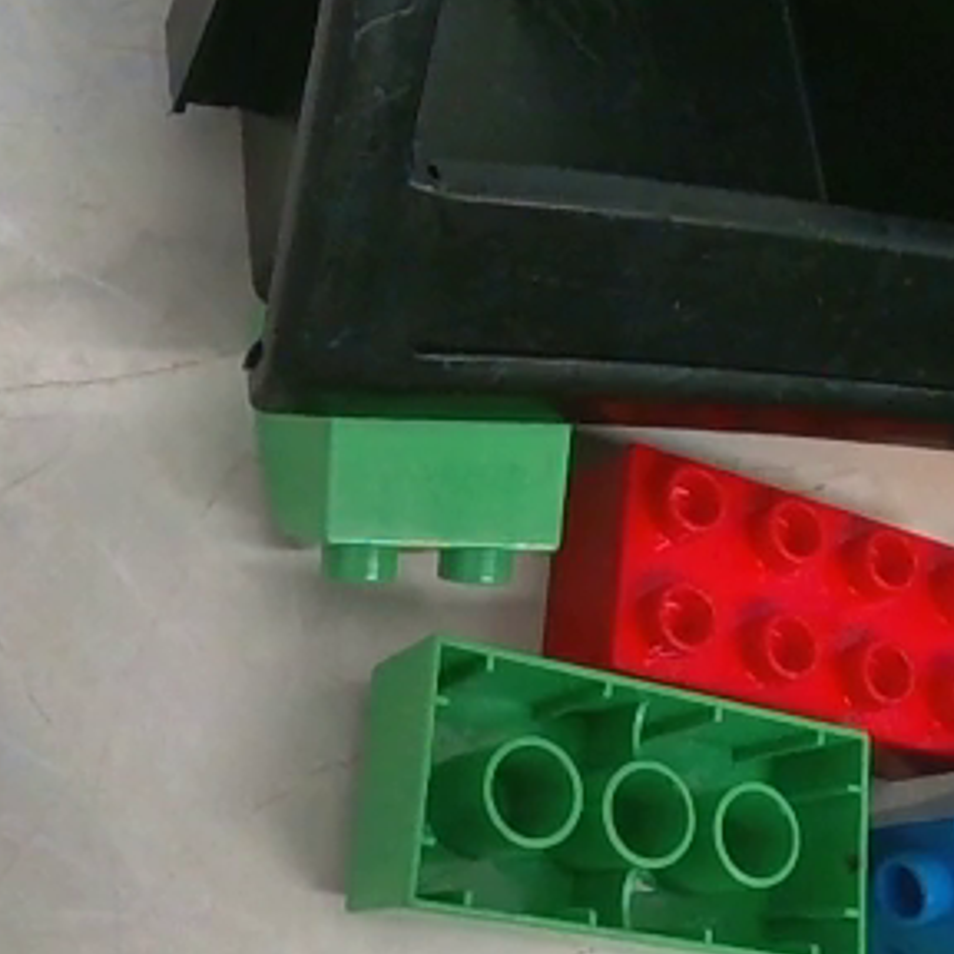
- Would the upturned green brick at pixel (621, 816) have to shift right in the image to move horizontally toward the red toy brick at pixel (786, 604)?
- Yes.
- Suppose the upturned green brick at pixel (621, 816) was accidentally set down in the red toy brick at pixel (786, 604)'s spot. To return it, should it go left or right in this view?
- Left.
